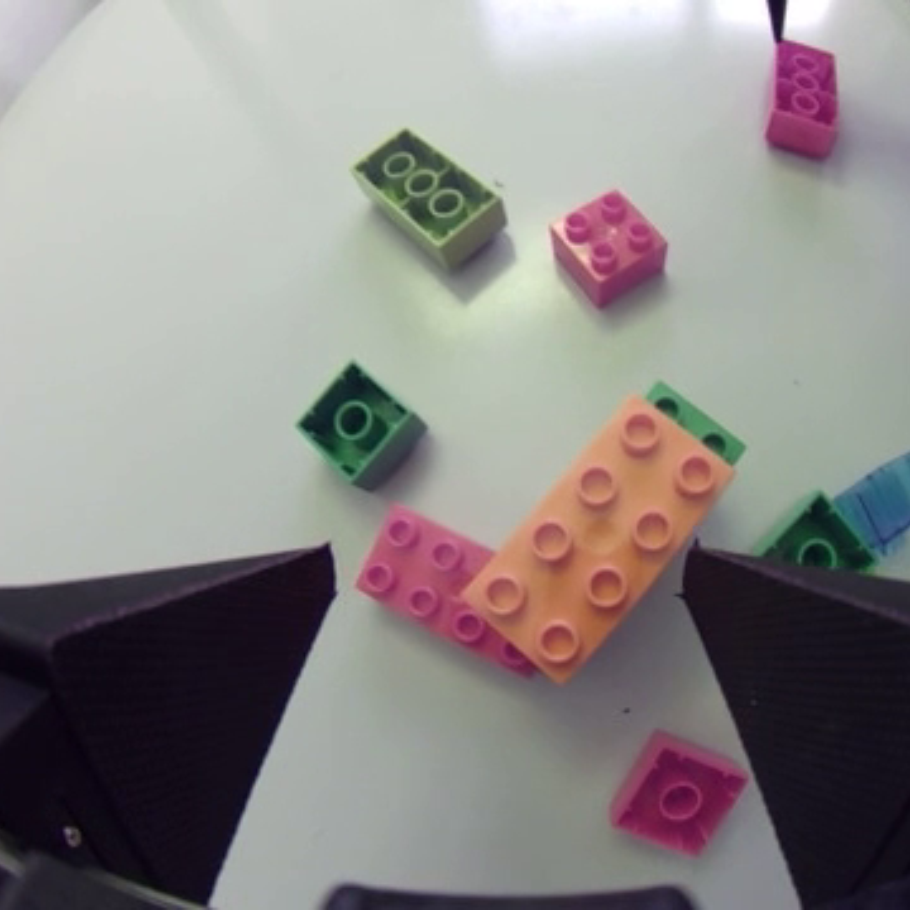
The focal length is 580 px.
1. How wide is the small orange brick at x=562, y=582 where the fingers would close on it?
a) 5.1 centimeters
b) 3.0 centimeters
b
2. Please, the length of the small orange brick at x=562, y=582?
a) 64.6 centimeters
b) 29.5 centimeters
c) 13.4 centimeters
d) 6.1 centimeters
d
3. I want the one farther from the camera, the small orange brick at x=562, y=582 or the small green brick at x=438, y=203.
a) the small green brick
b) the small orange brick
a
